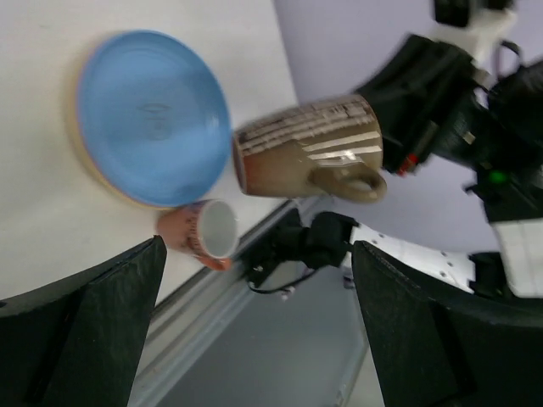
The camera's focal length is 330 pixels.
Query: Tracing a straight line with your finger from the pink mug near <189, 236> toward the dark brown mug near <308, 150>, do you move left or right?
Result: Right
Query: If the dark brown mug near <308, 150> were picked up and set down right beside the pink mug near <189, 236>, would it have moved mostly toward the camera or away from the camera?
Result: Away from the camera
Query: Suppose the pink mug near <189, 236> gets carried past the dark brown mug near <308, 150> to its far side. Would it go left or right across the image?
Result: Right
Query: If the image were displayed upside down on a monitor, which of the pink mug near <189, 236> or the dark brown mug near <308, 150> would a viewer see further down the screen?
Result: The dark brown mug
Query: A scan reads the image's pixels row by row starting from the bottom. Which does it reach first, the dark brown mug near <308, 150> or the pink mug near <189, 236>?
Result: The pink mug
